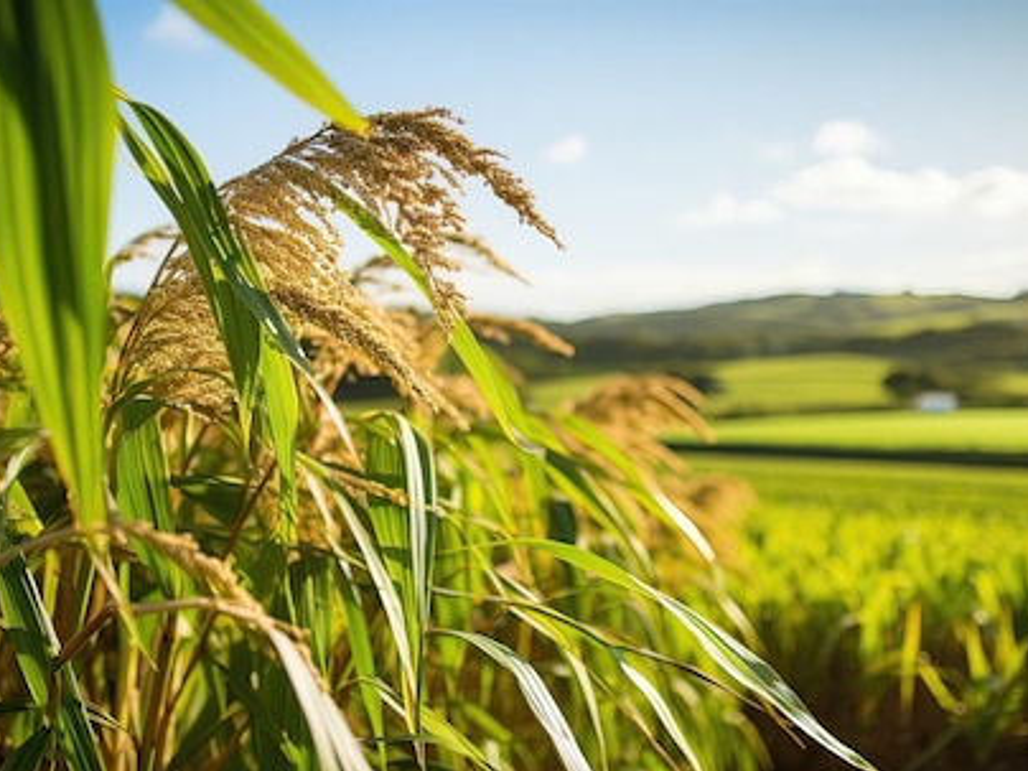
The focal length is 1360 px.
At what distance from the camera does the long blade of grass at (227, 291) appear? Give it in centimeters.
About 99.5 cm.

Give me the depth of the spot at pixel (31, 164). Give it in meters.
About 0.718 m.

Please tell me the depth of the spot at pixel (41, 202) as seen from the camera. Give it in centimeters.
About 72.1 cm.

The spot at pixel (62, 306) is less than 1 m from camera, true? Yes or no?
Yes.

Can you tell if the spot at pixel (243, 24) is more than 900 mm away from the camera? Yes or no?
No.

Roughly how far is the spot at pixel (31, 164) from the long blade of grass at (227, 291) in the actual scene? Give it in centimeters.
About 28.3 cm.

